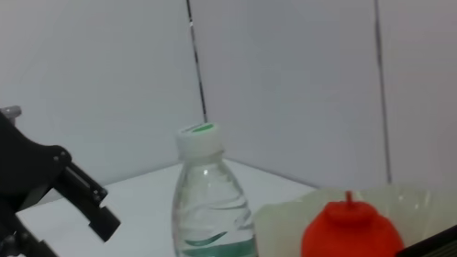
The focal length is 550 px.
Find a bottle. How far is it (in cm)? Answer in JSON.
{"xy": [215, 245], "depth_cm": 37.6}
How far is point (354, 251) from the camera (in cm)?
45.3
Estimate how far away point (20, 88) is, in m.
0.845
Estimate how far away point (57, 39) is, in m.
0.855
